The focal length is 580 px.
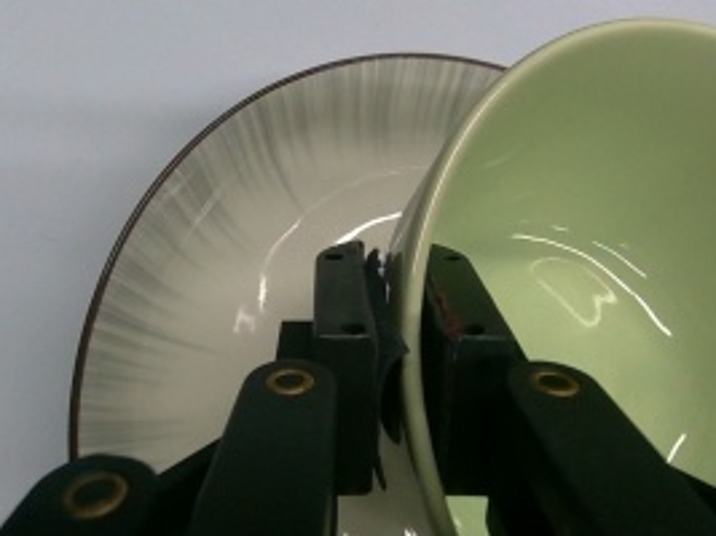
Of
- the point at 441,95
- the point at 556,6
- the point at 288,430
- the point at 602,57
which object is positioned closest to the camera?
the point at 288,430

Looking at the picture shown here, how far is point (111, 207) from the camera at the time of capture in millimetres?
155

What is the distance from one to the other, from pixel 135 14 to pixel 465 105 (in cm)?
10.2

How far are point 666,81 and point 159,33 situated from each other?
5.47 inches

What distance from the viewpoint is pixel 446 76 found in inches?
6.40

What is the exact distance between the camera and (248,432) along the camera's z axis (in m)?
0.062

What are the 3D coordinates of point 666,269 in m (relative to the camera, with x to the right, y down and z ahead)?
(0.074, 0.000, 0.142)

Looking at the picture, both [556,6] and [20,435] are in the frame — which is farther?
[556,6]

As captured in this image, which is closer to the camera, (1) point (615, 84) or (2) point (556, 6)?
(1) point (615, 84)

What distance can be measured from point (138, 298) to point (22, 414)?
0.044 m

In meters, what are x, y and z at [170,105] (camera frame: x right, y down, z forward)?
(-0.055, -0.047, 0.167)

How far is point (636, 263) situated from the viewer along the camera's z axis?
147 mm

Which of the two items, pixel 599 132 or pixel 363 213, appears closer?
pixel 599 132

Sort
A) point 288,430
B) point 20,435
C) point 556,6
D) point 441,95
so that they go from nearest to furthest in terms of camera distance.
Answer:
point 288,430 < point 20,435 < point 441,95 < point 556,6

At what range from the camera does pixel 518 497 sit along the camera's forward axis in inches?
2.69

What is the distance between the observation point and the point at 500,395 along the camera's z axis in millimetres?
73

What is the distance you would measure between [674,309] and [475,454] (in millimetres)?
94

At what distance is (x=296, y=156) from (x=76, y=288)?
0.219 ft

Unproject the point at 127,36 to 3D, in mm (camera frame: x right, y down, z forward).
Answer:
(-69, -69, 168)

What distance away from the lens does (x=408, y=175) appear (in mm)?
172

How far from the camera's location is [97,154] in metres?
0.157

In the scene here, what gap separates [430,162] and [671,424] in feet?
0.306

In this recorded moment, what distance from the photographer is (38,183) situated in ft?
0.495
